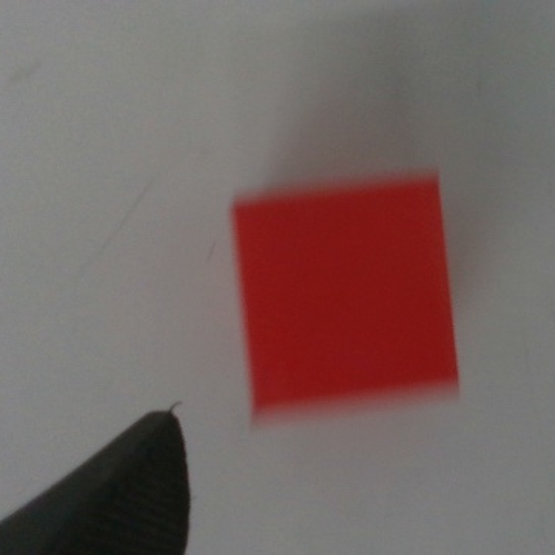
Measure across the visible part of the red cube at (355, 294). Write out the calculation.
True size ≈ 4.8 cm
Edges: (242, 306), (449, 285)
Size in the image = sqrt((449 - 242)^2 + (306 - 285)^2) = 208 px
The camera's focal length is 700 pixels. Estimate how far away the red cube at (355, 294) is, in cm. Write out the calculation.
Depth = focal length * true size / size in the image = 700 * 4.8 / 208 = 16.2 cm
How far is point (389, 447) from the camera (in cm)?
21.5
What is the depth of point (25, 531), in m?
0.08
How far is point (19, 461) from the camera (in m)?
0.21
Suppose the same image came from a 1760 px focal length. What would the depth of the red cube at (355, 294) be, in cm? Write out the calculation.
Depth = focal length * true size / size in the image = 1760 * 4.8 / 208 = 40.6 cm
